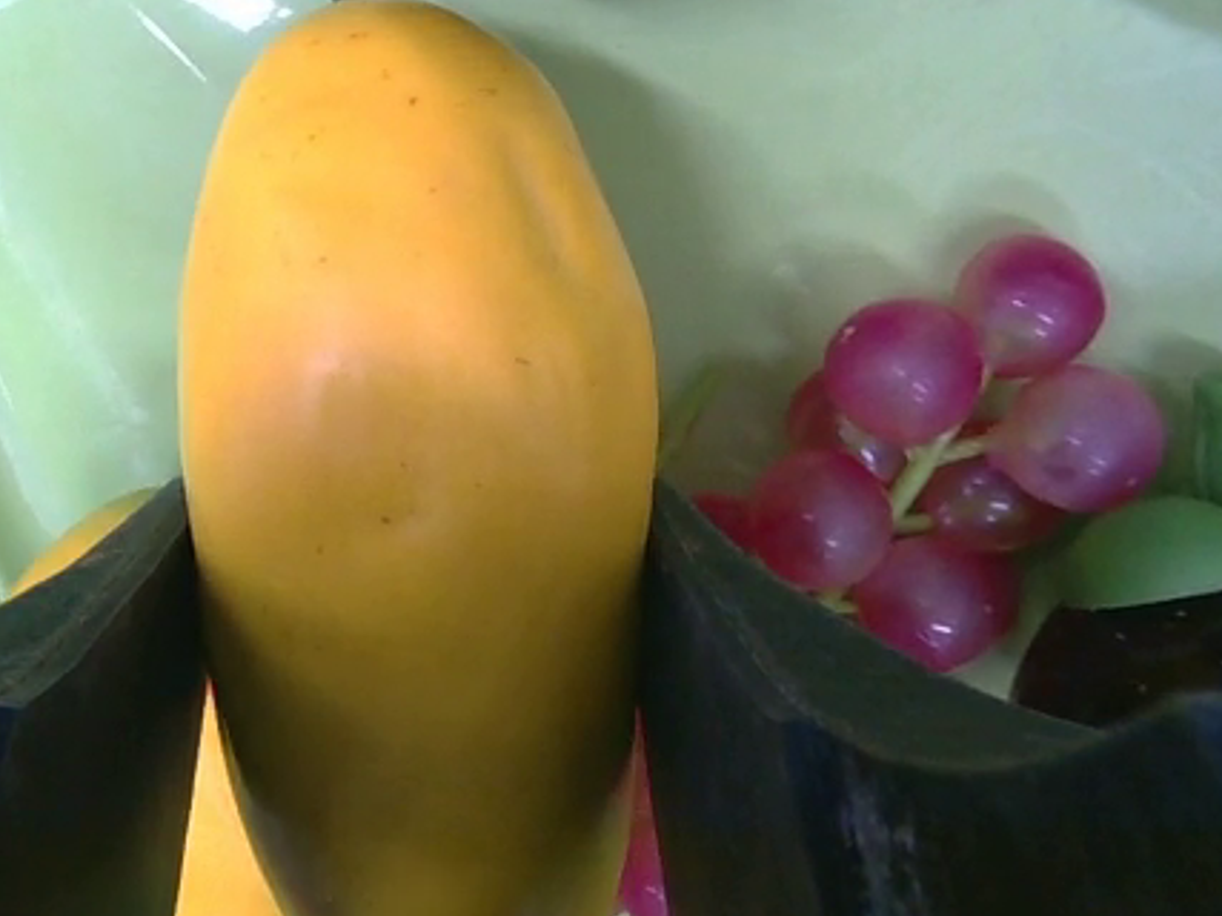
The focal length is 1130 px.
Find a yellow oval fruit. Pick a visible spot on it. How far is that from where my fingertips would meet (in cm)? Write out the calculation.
Where the fingertips would meet: at (431, 507), depth ≈ 14.9 cm
Yellow oval fruit: at (413, 525), depth ≈ 10.5 cm
Forward = object depth − fingertip depth = 10.5 − 14.9 = -4.4 cm
Right of the fingertips ≈ 0.0 cm
Down from the fingertips ≈ -0.4 cm
Straight-line distance = √(forward² + right² + down²) = √((-4.4)² + 0.0² + (-0.4)²) = 4.4 cm
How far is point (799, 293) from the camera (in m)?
0.163
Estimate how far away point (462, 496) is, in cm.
10.5
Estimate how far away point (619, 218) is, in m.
0.168
